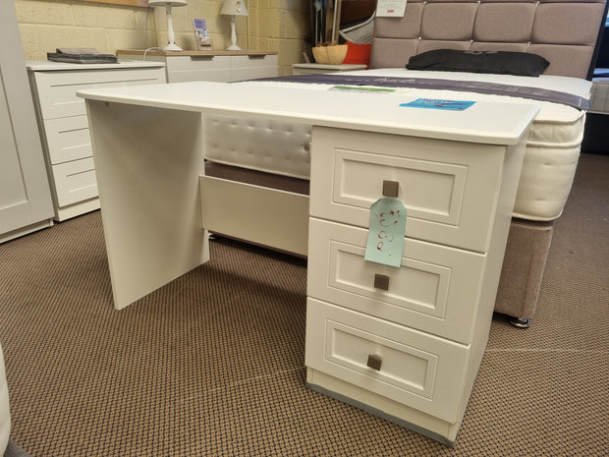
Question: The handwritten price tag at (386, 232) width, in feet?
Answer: 0.3 ft wide.

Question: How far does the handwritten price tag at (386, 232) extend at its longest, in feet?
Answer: Around 0.5 ft, longest side.

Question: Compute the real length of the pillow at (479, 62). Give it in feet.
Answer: I'd say 2.4 ft.

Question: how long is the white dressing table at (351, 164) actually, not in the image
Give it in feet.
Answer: About 3.4 ft, I think.

